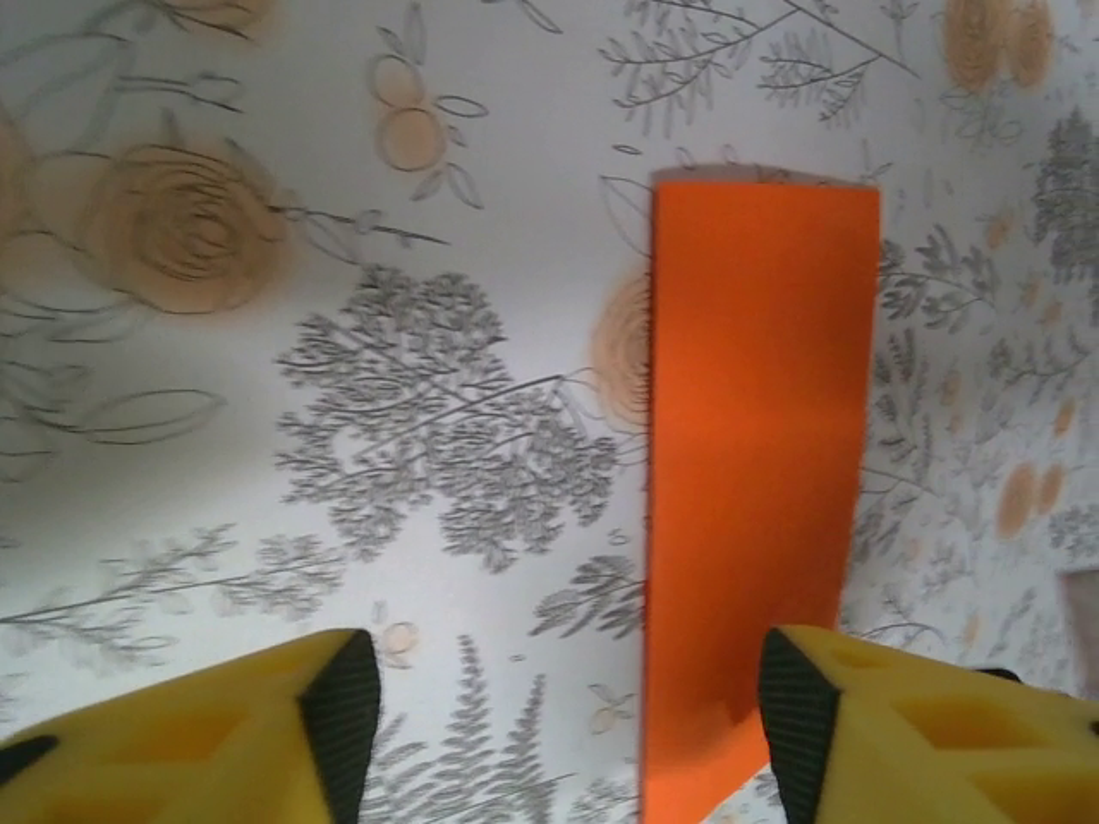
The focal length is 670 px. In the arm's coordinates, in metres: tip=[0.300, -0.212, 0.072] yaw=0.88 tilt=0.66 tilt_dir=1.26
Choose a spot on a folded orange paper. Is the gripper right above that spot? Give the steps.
Folded orange paper: at (756, 430)
Going straight down, the gripper lands at: (402, 530)
Error right in the image ~ 0.111 m
Error up in the image ~ 0.004 m
Image right, in the arm's axes = (cos(yaw), sin(yaw)) = (cos(0.88), sin(0.88)) = (0.637, 0.771)
Image up, in the arm's axes = (-sin(yaw), cos(yaw)) = (-0.771, 0.637)
Move = error right * image right + error up * image up = 0.111 * (0.637, 0.771) + 0.004 * (-0.771, 0.637) = (0.068, 0.088) m
New position = tip + move = (0.300, -0.212) + (0.068, 0.088) = (0.368, -0.124) m
Distance to move = sqrt(0.068**2 + 0.088**2) = 0.111 m
Lined up (within 0.02 m)? 0.111 >= 0.02, so no
